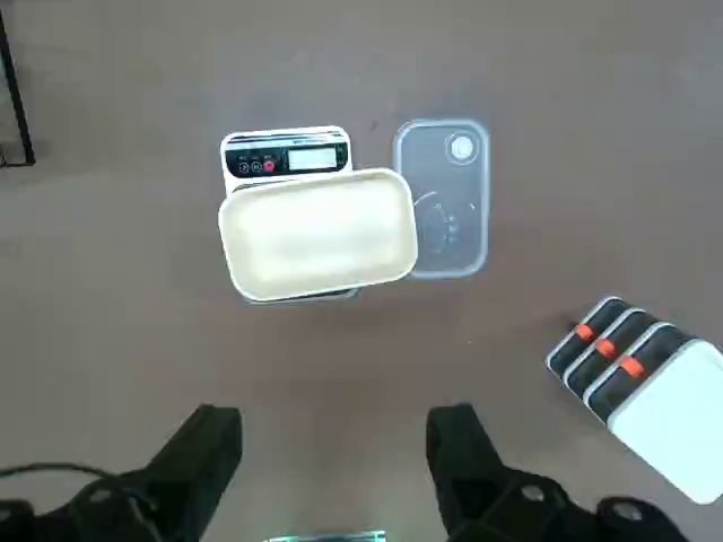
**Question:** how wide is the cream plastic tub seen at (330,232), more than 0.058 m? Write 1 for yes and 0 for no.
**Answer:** 1

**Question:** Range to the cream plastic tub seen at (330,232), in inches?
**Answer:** It's roughly 19.8 in from the lens.

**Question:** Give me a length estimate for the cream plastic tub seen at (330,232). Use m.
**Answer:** About 0.200 m.

